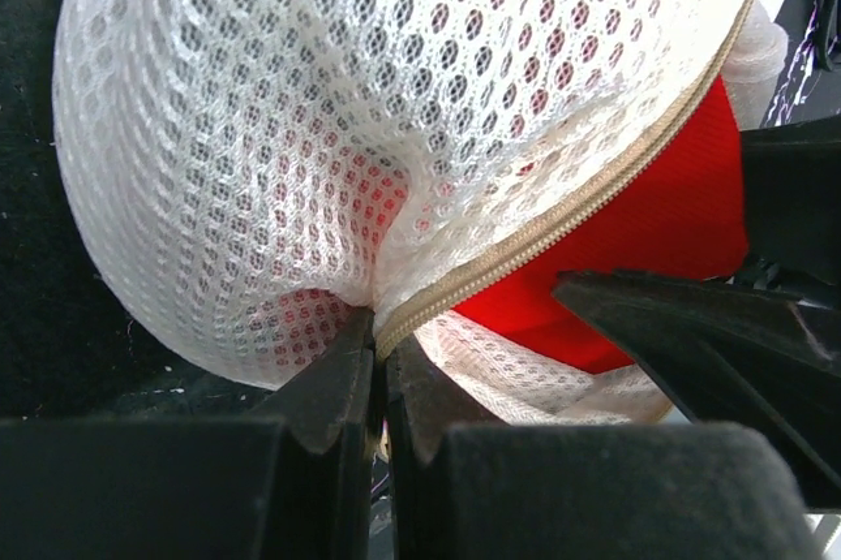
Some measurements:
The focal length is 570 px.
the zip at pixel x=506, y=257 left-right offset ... 2.4 cm right
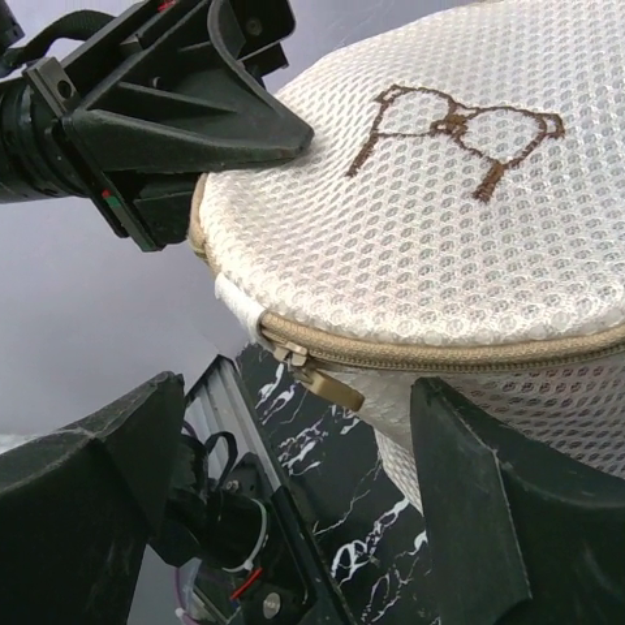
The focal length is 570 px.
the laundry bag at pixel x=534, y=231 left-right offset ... 5.3 cm right
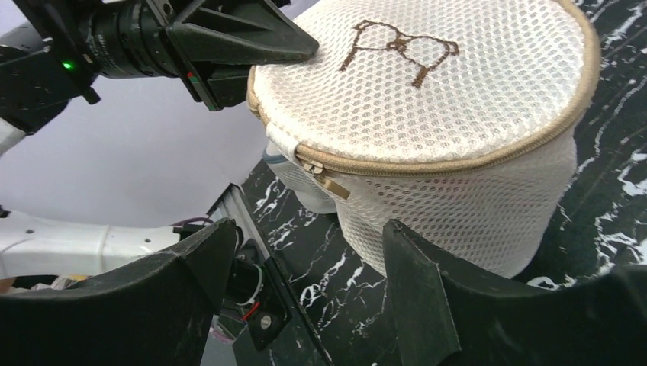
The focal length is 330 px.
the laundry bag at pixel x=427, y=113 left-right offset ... 5.1 cm right
